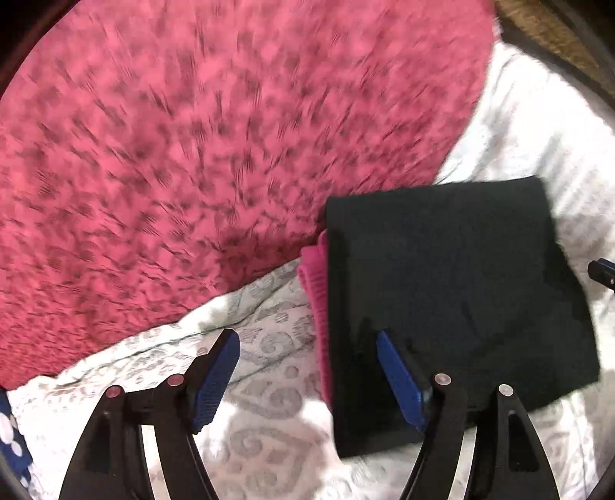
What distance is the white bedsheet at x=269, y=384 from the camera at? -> About 160mm
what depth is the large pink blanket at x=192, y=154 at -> About 102mm
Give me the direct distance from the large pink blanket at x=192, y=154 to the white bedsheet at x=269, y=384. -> About 160mm
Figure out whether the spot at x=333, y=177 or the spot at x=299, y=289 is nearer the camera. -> The spot at x=333, y=177
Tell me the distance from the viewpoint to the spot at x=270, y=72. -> About 89mm
